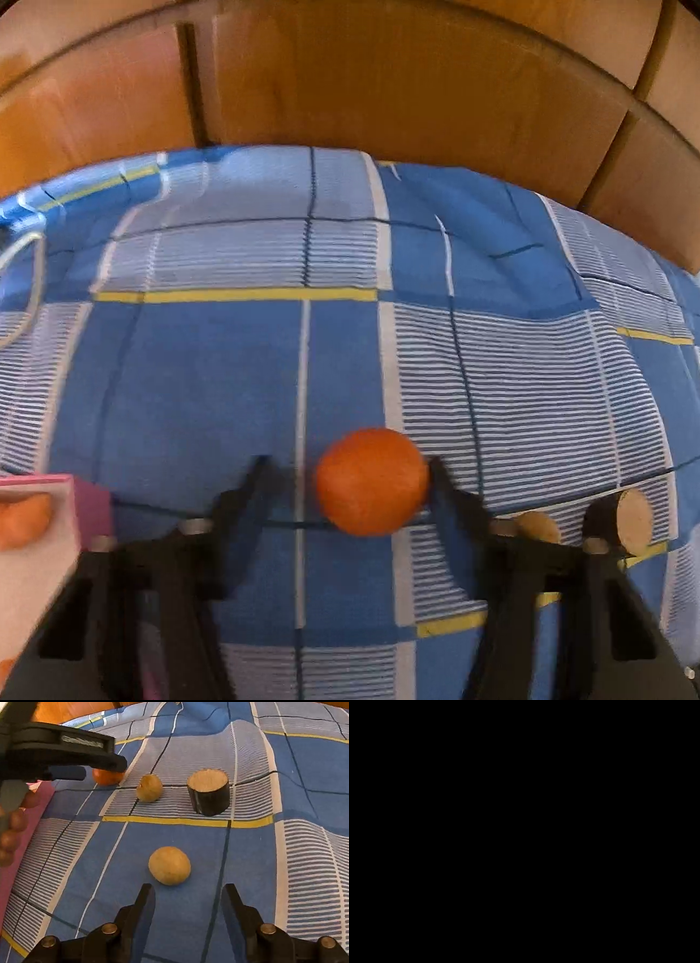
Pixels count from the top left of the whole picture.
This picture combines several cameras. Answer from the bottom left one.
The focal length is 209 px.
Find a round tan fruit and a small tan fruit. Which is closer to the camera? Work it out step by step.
Round tan fruit: at (169, 865), depth ≈ 13.0 cm
Small tan fruit: at (149, 787), depth ≈ 18.9 cm
Compare the depths: 13.0 < 18.9
Closer: round tan fruit
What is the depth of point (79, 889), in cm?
15.2
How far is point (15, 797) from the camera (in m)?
0.12
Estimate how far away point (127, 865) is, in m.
0.16
